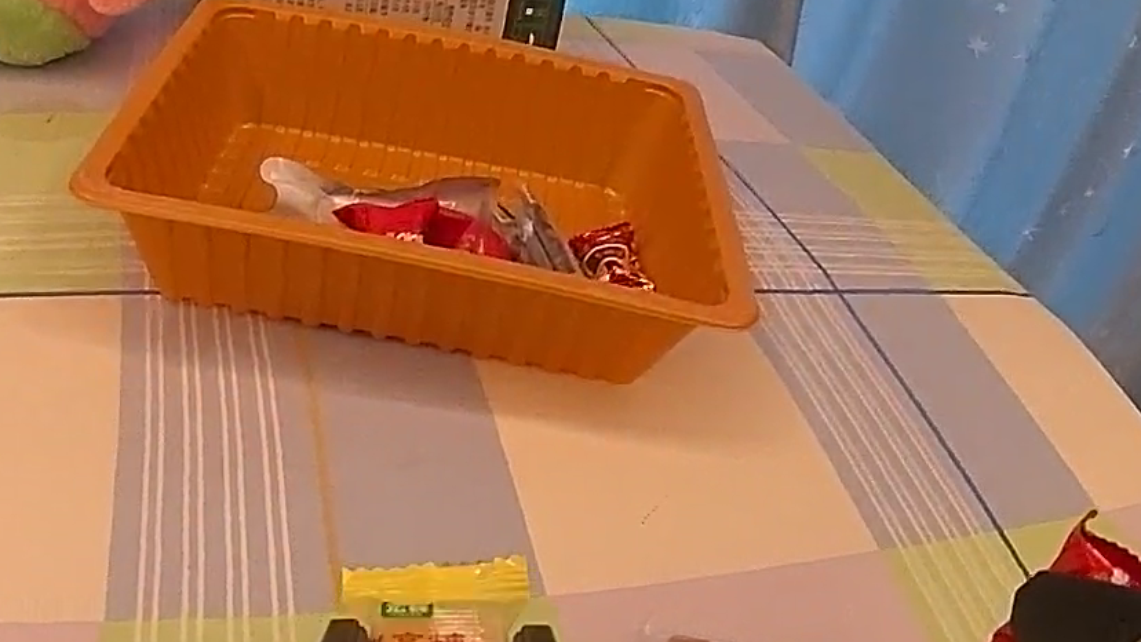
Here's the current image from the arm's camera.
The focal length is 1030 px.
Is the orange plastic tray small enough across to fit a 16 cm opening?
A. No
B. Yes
A.
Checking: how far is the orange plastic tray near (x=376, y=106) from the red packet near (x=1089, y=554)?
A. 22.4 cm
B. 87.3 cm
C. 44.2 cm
C.
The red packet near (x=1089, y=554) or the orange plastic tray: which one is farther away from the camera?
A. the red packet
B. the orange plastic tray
B.
